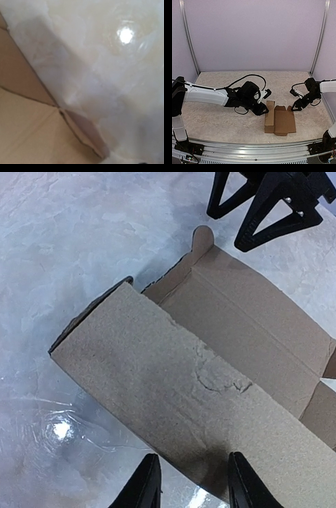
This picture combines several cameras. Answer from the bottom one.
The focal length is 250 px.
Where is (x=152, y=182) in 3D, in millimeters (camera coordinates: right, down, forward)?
(-23, -197, 268)

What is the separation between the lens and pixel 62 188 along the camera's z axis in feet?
0.791

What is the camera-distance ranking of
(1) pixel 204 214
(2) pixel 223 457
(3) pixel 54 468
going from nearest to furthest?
(2) pixel 223 457 < (3) pixel 54 468 < (1) pixel 204 214

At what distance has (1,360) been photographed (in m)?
0.173

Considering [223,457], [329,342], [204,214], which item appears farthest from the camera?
[204,214]

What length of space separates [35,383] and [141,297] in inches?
5.00

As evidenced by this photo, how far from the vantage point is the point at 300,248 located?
0.930 feet

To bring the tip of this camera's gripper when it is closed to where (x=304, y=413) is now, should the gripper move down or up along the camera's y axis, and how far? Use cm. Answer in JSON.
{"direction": "down", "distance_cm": 2.1}

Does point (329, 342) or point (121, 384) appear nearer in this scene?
point (121, 384)

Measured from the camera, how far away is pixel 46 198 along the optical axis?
0.762ft

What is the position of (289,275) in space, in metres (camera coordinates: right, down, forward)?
(0.142, -0.076, 0.261)

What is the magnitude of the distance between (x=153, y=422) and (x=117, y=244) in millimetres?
189

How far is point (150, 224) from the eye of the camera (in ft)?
0.800

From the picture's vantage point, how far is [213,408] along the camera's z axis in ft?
0.319

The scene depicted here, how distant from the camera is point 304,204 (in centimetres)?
15.3

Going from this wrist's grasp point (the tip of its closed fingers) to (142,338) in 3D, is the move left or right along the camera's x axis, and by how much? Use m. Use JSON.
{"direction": "left", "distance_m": 0.020}

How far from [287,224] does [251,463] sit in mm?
185

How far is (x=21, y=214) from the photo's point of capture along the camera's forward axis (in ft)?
0.721

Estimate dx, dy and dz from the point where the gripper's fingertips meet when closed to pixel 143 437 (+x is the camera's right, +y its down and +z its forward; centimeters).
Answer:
(-2.0, -1.2, 0.0)

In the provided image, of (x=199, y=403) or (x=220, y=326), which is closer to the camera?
(x=199, y=403)

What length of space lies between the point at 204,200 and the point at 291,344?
201mm

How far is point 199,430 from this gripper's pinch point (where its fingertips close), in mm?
15

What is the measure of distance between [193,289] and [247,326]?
0.203 ft

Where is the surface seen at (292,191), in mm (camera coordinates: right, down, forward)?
(91, -112, 146)

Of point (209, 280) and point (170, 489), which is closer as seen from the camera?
point (170, 489)

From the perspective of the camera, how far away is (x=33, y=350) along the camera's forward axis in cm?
18.2
